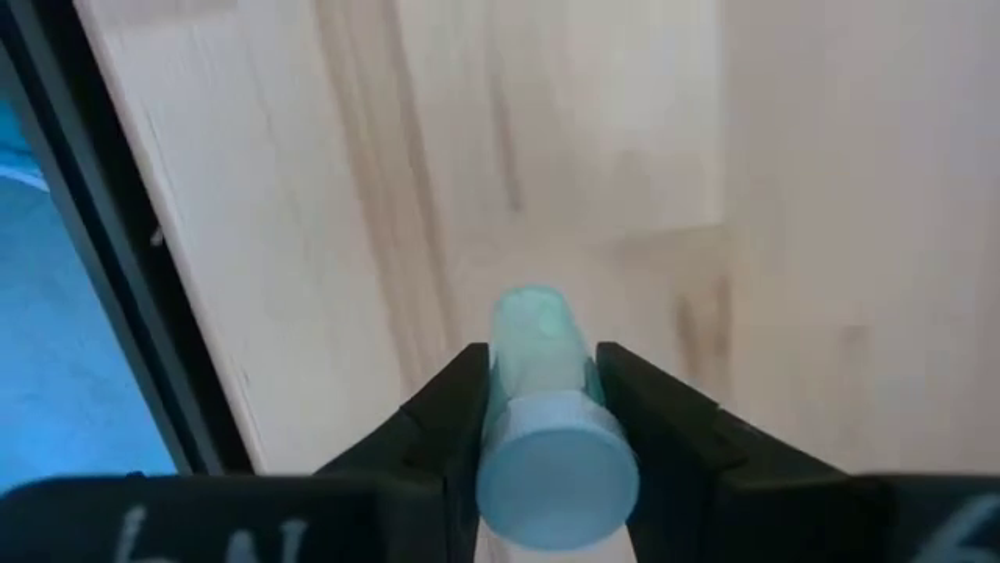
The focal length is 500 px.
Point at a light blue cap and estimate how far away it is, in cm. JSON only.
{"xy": [557, 484], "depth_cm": 7.5}
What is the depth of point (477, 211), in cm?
16.6
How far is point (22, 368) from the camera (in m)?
1.10
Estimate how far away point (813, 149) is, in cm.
15.4
